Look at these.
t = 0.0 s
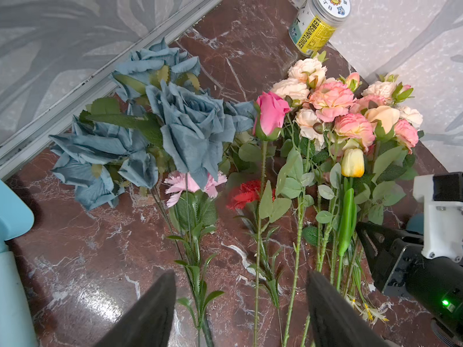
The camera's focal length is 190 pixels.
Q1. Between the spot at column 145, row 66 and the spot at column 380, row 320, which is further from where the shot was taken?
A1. spot at column 380, row 320

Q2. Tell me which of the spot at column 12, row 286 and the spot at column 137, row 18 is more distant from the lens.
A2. spot at column 137, row 18

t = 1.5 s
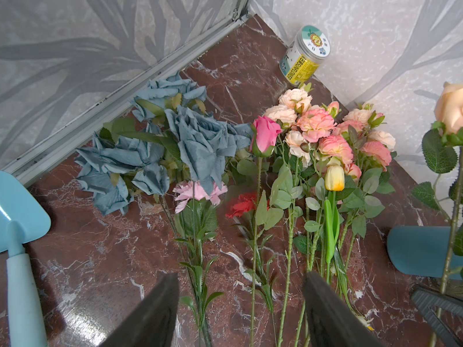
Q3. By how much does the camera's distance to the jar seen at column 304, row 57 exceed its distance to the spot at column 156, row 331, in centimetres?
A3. 33.3

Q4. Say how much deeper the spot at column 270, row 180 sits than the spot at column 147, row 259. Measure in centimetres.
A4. 9.7

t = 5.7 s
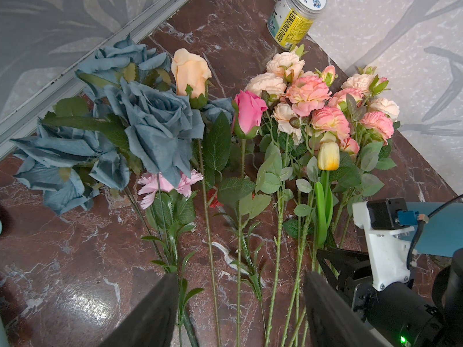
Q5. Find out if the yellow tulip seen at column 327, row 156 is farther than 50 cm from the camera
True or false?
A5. False

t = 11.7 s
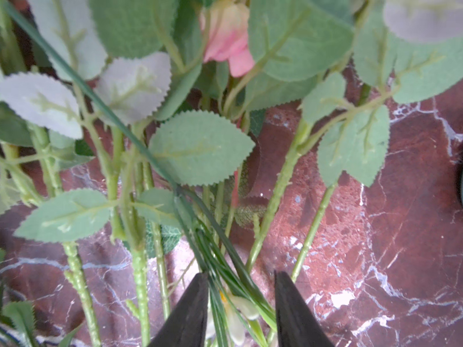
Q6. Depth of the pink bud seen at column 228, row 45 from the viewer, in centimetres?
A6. 7.0

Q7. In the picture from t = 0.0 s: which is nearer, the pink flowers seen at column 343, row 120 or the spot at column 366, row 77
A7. pink flowers seen at column 343, row 120

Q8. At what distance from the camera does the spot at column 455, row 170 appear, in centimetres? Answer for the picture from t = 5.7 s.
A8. 49.7

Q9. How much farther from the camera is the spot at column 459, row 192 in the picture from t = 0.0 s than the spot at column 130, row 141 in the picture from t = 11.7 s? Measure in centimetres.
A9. 11.4

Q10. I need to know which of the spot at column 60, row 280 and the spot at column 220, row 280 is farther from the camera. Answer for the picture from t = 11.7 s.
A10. spot at column 60, row 280

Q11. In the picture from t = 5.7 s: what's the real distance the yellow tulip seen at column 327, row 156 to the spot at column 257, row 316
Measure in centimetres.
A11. 26.1

